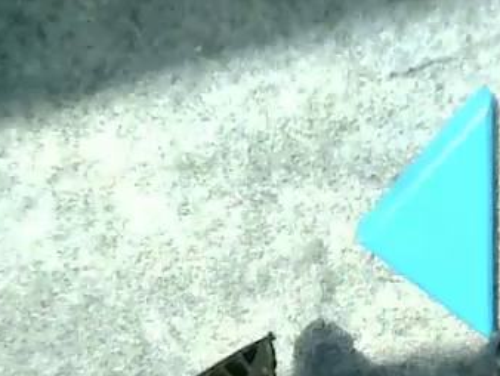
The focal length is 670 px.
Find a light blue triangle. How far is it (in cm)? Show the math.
Pixel: (448, 221)
Edge pixels: (369, 212), (497, 212)
Apparent span = 497 - 369 = 128 px
True span: about 2.4 cm
Distance = focal length * true span / apparent span = 670 * 2.4 / 128 = 12.6 cm
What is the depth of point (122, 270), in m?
0.136
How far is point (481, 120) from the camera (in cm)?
11.7
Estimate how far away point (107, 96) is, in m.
0.122
